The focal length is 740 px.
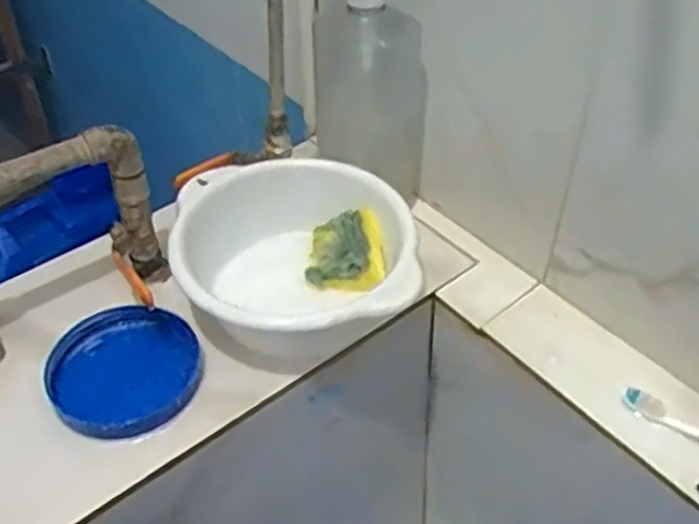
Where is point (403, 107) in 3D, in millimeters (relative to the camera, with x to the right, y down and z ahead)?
(50, -144, 696)

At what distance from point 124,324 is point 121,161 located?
142mm

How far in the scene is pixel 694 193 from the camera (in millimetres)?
526

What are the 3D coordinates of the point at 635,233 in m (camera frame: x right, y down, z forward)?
(0.224, -0.022, 0.582)

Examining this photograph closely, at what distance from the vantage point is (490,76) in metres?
0.672

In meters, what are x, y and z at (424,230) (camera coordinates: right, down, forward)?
(0.073, -0.031, 0.721)

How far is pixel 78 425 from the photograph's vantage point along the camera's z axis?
0.568m

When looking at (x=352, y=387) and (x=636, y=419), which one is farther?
(x=352, y=387)

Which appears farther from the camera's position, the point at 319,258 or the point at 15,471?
the point at 319,258

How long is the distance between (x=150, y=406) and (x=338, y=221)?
0.237m

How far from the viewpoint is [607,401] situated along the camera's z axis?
1.948 feet

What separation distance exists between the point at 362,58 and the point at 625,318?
0.320 m

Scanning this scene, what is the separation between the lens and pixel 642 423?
1.898ft

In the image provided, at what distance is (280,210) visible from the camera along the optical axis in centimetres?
70.1

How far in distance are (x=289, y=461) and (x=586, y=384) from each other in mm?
265

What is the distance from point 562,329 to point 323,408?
0.722ft

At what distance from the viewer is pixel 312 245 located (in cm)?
70.3

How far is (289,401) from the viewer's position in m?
0.619

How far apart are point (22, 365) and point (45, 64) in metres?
1.284

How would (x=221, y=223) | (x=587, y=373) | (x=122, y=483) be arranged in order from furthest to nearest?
(x=221, y=223) > (x=587, y=373) > (x=122, y=483)

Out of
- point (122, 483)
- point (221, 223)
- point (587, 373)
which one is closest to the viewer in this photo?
point (122, 483)

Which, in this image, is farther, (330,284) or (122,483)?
(330,284)

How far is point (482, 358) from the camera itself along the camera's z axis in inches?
29.23
